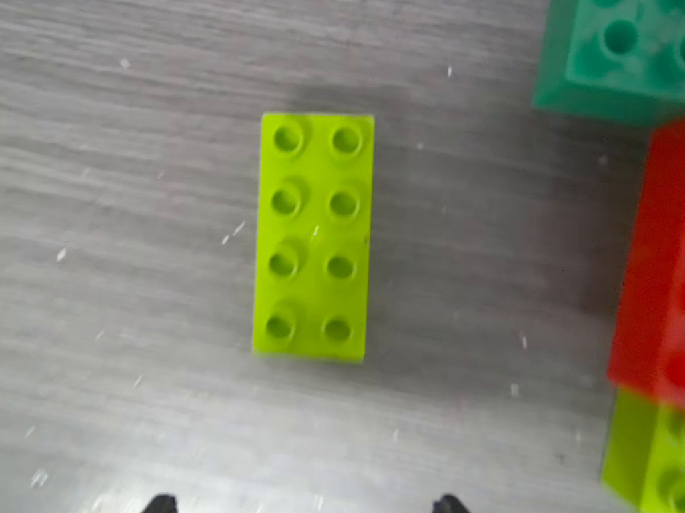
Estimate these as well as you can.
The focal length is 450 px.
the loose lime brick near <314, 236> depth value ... 12.7 cm
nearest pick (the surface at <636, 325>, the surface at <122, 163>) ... the surface at <636, 325>
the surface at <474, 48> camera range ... 14.8 cm
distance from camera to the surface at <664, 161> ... 12.1 cm
